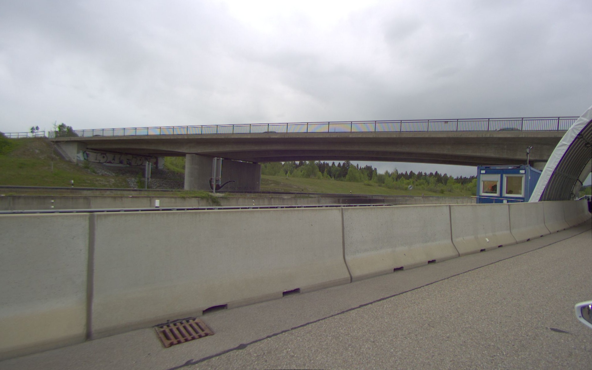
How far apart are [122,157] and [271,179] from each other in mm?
29887

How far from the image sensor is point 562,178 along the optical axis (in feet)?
53.4

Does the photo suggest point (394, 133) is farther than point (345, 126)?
No

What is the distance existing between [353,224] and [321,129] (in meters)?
29.1

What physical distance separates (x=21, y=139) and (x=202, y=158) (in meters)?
36.0

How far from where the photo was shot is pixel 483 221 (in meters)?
8.15

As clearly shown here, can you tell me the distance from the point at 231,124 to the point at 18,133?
47.7 metres

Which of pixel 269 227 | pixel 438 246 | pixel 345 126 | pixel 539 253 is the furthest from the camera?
pixel 345 126

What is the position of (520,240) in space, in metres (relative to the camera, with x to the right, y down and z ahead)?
(6.83, 1.57, 9.33)

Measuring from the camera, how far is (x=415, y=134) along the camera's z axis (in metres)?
29.5

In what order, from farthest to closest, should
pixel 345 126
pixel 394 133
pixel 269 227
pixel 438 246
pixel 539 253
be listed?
pixel 345 126 → pixel 394 133 → pixel 539 253 → pixel 438 246 → pixel 269 227

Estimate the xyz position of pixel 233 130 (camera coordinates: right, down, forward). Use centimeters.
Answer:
(-807, -677, 3803)

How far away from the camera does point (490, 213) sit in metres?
8.49

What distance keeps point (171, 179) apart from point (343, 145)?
32.3m

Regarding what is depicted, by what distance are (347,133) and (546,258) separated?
2617 centimetres

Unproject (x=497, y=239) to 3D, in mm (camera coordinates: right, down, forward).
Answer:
(5309, 1342, 8088)

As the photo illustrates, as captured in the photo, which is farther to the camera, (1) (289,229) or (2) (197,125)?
(2) (197,125)

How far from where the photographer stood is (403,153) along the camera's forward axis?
36766mm

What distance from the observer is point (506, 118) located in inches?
1054

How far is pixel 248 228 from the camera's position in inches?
159

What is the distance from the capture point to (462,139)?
95.5ft

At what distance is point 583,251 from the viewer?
784 cm

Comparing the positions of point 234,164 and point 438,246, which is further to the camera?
point 234,164
